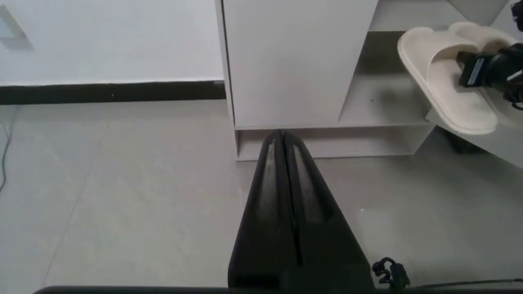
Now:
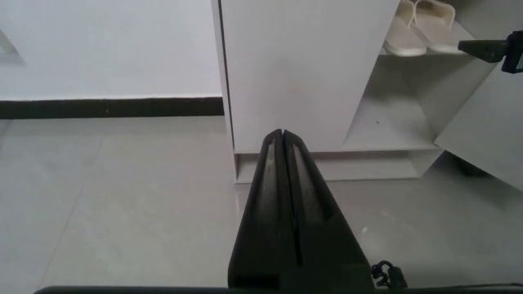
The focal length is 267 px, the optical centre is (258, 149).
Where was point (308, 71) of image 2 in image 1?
[303, 45]
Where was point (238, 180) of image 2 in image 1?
[239, 157]
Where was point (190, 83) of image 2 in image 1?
[192, 67]
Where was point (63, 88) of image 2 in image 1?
[69, 73]
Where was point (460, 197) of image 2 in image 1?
[451, 172]
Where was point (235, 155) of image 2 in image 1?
[236, 132]
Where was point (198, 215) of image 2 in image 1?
[201, 190]
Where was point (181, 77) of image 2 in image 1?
[182, 61]
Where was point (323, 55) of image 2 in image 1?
[317, 30]
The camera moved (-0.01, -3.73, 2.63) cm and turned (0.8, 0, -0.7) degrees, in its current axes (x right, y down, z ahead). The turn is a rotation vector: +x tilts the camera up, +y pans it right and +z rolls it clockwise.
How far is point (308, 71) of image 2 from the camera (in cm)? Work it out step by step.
Same point in image 1: (303, 45)
Lens distortion: small
Corrected for the turn = (303, 45) rotated by (-0.8, 0, 0.7) degrees = (304, 50)
Shift in y = 50 - 71 = -21 px
Pixels from centre = 50 - 149 = -99 px
Depth = (focal length * move down - pixels from centre * move ahead) / shift = (267 * (-3.73) - (-99) * 2.63) / (-21) = (-995.91 - (-260.37)) / (-21) = -735.54 / (-21) = 35.0 cm
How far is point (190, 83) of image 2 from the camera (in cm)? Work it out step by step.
Same point in image 1: (192, 67)
Lens distortion: small
Corrected for the turn = (192, 67) rotated by (-0.8, 0, 0.7) degrees = (193, 70)
Shift in y = 70 - 83 = -13 px
Pixels from centre = 70 - 149 = -79 px
Depth = (focal length * move down - pixels from centre * move ahead) / shift = (267 * (-3.73) - (-79) * 2.63) / (-13) = (-995.91 - (-207.77)) / (-13) = -788.14 / (-13) = 60.6 cm
